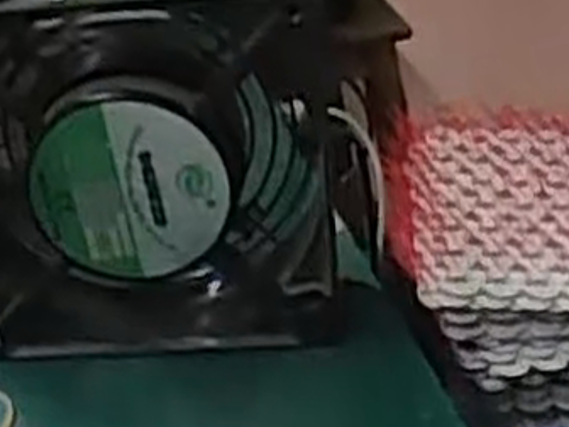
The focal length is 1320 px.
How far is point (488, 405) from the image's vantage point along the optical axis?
1.061 metres

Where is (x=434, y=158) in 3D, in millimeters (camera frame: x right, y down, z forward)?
(129, -47, 1161)

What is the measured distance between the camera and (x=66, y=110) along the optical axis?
1.253 ft

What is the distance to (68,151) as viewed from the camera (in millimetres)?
386

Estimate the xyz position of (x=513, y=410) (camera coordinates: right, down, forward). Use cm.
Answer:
(18.7, 16.1, 108.2)

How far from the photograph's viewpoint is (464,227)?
3.546ft

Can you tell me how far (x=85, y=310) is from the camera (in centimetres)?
43.1

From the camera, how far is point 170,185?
393mm

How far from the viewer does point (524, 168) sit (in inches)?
44.98

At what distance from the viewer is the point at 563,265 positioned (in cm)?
104.9

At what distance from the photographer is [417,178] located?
1142mm

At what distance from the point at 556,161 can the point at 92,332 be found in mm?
784

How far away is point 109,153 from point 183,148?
2.2 centimetres

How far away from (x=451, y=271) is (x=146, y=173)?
0.678 m

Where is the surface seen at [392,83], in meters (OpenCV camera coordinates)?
(0.112, -0.135, 1.415)

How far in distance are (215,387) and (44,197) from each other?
8.1 centimetres
